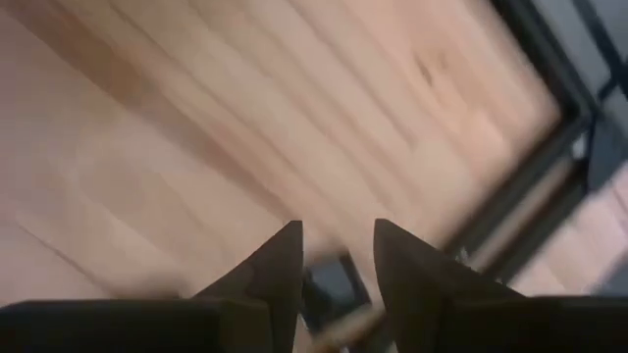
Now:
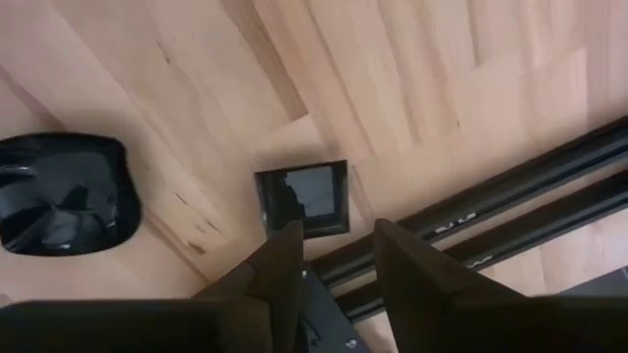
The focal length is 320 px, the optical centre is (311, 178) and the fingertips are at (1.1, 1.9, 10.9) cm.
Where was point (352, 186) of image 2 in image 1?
[361, 268]
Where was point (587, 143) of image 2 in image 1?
[521, 168]
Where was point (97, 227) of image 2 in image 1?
out of view
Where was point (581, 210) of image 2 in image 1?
[548, 215]
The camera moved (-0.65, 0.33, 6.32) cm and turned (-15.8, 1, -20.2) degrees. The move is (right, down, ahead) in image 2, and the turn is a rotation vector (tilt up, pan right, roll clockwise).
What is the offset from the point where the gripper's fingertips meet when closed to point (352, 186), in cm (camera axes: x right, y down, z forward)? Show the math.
Match in image 1: (361, 268)
Lens distortion: small
Corrected for the turn = (361, 268) rotated by (15.8, -1, 20.2) degrees = (336, 189)
Shift in x = 336 - 352 = -16 px
Pixels from centre = 336 - 311 = 25 px
Depth = (focal length · move right - pixels from centre · move ahead) / shift = (320 · (-0.65) - 25 · 6.32) / (-16) = (-208 - 158) / (-16) = -366 / (-16) = 22.9 cm
Right of the camera = (x - centre x) · depth / focal length = (352 - 311) · 22.9 / 320 = 2.9 cm
Down from the camera = (y - centre y) · depth / focal length = (186 - 178) · 22.9 / 320 = 0.6 cm
From the fingertips = (right, down, depth) - fingertips = (2.9, 0.6, 22.9) - (1.1, 1.9, 10.9) = (1.8, -1.3, 12.0) cm
Between the fingers? no
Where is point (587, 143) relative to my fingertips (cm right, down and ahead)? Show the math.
Match in image 1: (521, 168)
Lens distortion: small
Corrected for the turn = (521, 168) rotated by (15.8, -1, 20.2) degrees = (522, 154)
Shift in x = 522 - 587 = -65 px
Pixels from centre = 522 - 311 = 211 px
Depth = (focal length · move right - pixels from centre · move ahead) / shift = (320 · (-0.65) - 211 · 6.32) / (-65) = (-208 - 1333.52) / (-65) = -1541.52 / (-65) = 23.7 cm
Right of the camera ≈ 20.7 cm
Down from the camera ≈ -2.6 cm
From the fingertips = (right, down, depth) - fingertips = (20.7, -2.6, 23.7) - (1.1, 1.9, 10.9) = (19.6, -4.5, 12.8) cm
Between the fingers? no
